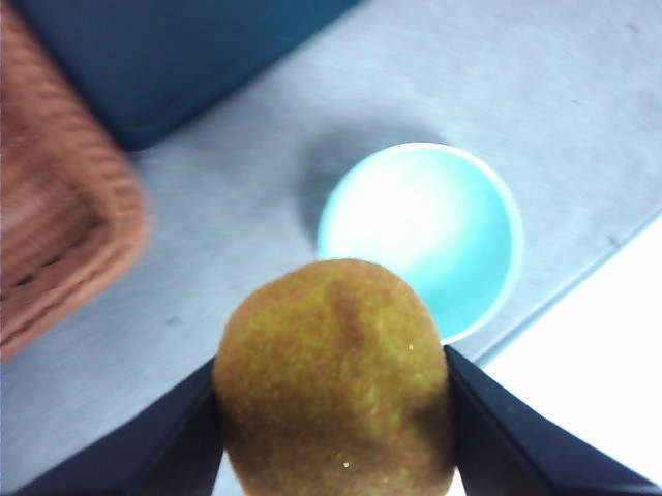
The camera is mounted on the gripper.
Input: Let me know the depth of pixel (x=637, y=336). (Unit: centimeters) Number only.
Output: 35.3
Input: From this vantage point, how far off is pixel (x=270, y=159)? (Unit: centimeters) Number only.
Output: 31.6
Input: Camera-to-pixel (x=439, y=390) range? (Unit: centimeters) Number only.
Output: 9.7
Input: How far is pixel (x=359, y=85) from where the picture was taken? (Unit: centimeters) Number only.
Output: 32.4
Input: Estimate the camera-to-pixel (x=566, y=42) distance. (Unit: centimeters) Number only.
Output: 34.5
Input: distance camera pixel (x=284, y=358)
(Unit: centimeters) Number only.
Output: 9.1
